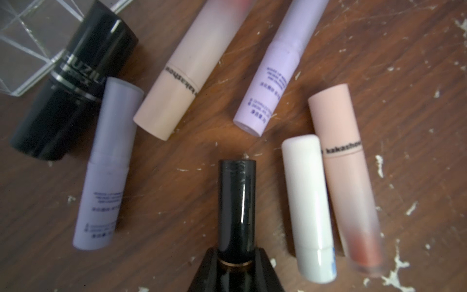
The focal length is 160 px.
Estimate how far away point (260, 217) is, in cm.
9.8
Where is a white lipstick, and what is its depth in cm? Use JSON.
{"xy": [309, 209], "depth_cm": 8.1}
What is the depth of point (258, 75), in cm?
8.0
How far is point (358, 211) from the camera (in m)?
0.084
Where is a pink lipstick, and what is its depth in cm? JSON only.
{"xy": [345, 177], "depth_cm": 8.3}
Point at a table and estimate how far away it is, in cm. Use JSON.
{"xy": [416, 76], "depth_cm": 9.6}
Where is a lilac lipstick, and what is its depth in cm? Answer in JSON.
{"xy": [106, 164], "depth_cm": 8.2}
